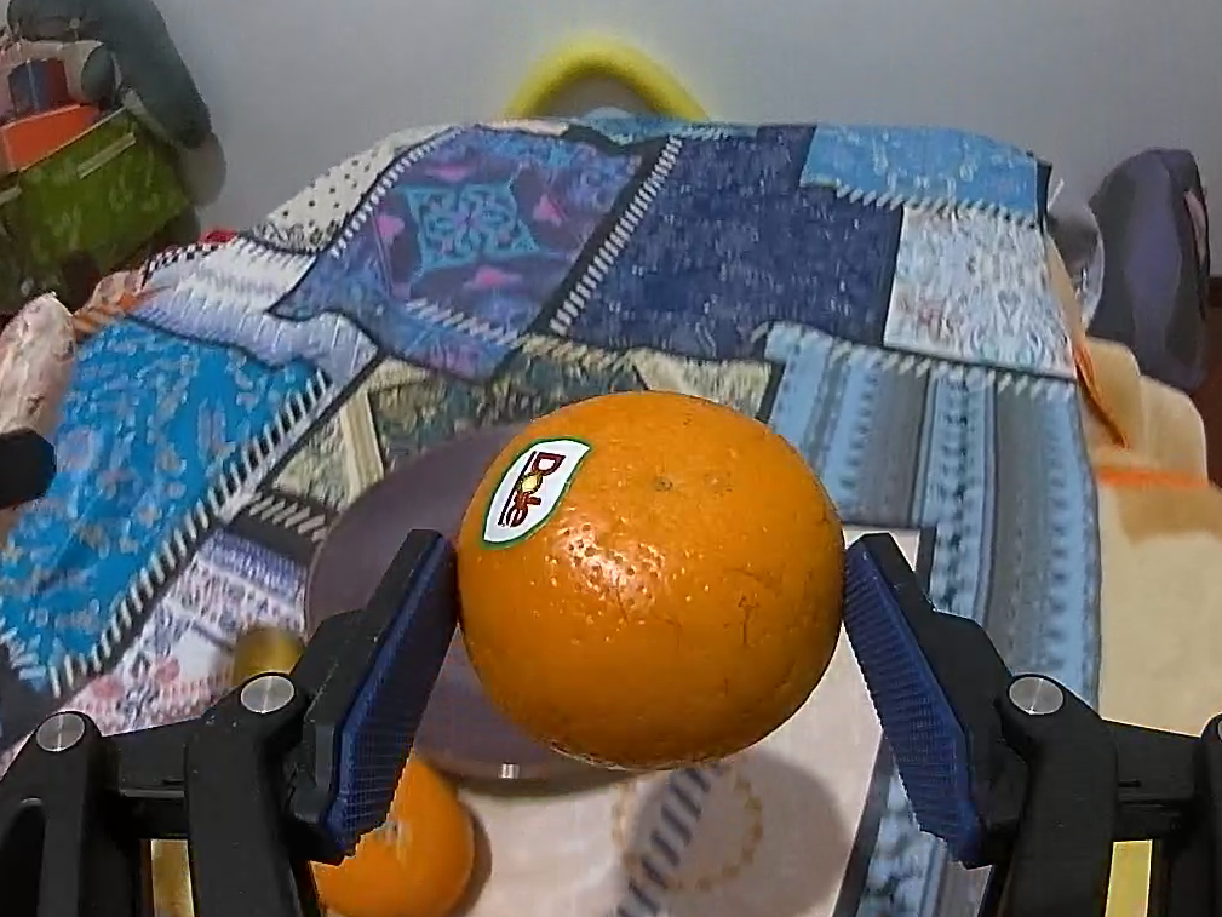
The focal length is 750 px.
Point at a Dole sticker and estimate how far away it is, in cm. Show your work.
Position in the image: (541, 471)
Endpoints: (497, 545), (560, 438)
Size in pixels = √((560 − 497)² + (545 − 438)²) = 124 px
Actual size ≈ 1.9 cm
Depth = focal length × actual size / size in pixels = 750 × 1.9 / 124 = 11.5 cm
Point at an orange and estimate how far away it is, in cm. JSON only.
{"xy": [649, 554], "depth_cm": 9.8}
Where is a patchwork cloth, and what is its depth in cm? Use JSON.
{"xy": [844, 286], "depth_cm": 46.7}
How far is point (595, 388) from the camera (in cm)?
43.4
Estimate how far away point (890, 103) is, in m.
1.265
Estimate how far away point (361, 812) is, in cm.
6.4
